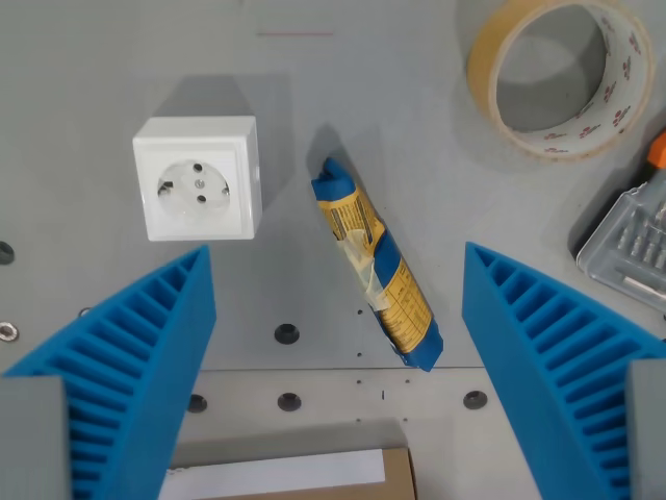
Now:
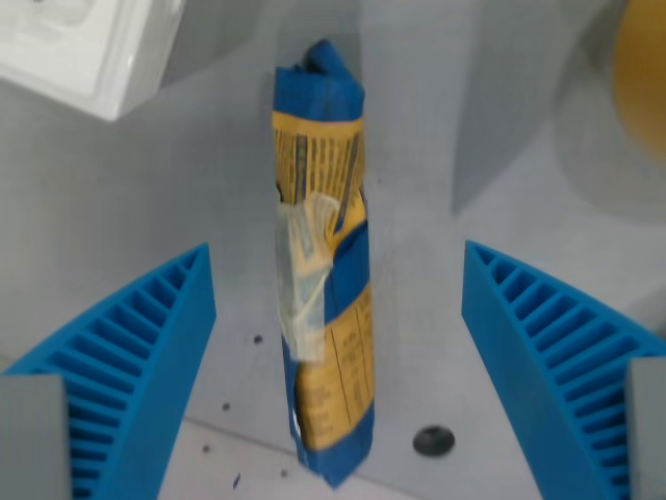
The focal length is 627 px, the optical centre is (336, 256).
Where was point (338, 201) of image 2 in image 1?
[363, 229]
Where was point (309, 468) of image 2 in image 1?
[409, 364]
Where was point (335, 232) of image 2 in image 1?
[370, 243]
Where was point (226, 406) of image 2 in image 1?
[359, 354]
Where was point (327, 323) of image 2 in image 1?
[384, 287]
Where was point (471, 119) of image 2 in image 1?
[415, 159]
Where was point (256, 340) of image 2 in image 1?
[359, 312]
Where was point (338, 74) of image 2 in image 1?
[338, 174]
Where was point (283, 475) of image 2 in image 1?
[407, 382]
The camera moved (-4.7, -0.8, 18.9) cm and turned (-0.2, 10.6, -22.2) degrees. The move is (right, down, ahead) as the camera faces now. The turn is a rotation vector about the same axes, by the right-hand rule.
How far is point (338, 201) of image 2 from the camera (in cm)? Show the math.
Same point in image 1: (363, 229)
Lens distortion: small
With the camera's turn undone = (363, 229) rotated by (0.2, -10.6, 22.2) degrees = (258, 217)
Shift in x = 258 - 338 = -80 px
Pixels from centre = 258 - 336 = -78 px
Depth = (focal length · move right - pixels from centre · move ahead) / shift = (627 · (-4.7) - (-78) · 18.9) / (-80) = (-2946.9 - (-1474.2)) / (-80) = -1472.7 / (-80) = 18.4 cm
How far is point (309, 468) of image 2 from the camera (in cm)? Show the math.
Same point in image 1: (409, 364)
Lens distortion: small
With the camera's turn undone = (409, 364) rotated by (0.2, -10.6, 22.2) degrees = (250, 359)
Shift in y = 359 - 468 = -109 px
Pixels from centre = 359 - 256 = 103 px
Depth = (focal length · move down - pixels from centre · move ahead) / shift = (627 · (-0.8) - 103 · 18.9) / (-109) = (-501.6 - 1946.7) / (-109) = -2448.3 / (-109) = 22.5 cm
